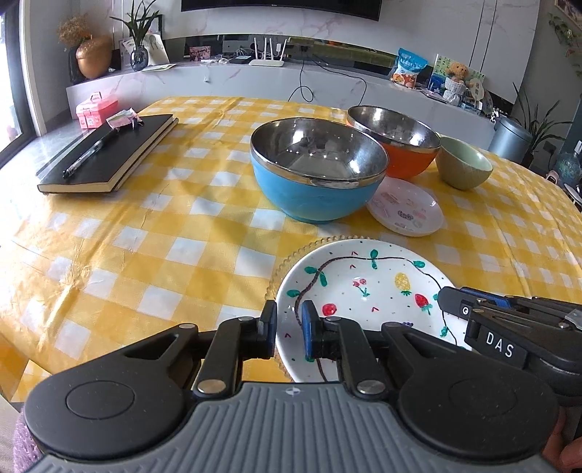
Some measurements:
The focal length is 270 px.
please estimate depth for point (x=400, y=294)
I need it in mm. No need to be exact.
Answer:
183
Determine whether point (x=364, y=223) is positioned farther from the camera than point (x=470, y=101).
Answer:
No.
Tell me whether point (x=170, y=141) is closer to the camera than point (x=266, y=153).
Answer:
No.
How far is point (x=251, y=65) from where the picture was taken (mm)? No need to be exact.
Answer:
1214
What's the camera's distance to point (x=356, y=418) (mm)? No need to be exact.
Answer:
49
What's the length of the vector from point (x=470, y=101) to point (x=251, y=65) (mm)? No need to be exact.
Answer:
1317
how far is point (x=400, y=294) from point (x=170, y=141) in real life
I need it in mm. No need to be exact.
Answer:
350
